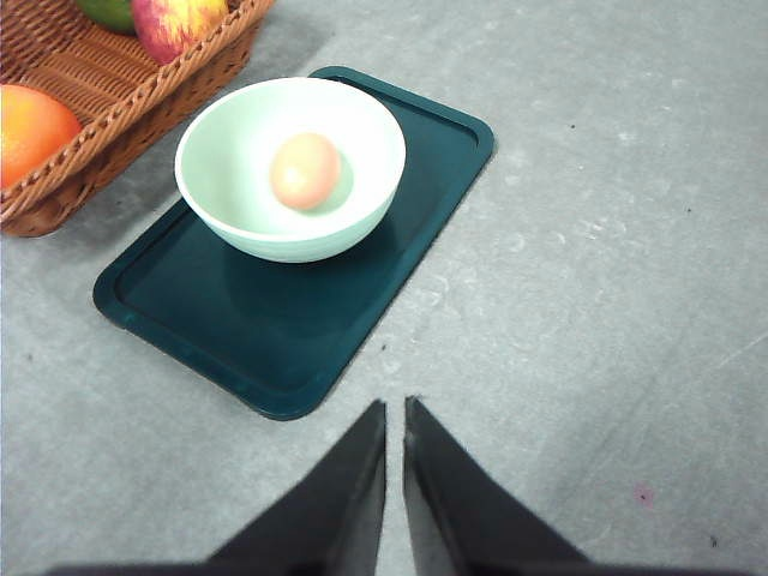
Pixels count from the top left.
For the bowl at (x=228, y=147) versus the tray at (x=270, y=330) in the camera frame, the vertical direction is up.
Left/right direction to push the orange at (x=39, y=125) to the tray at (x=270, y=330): right.
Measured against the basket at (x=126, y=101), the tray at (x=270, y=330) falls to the right in the image.
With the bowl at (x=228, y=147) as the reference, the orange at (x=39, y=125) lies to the left in the picture.
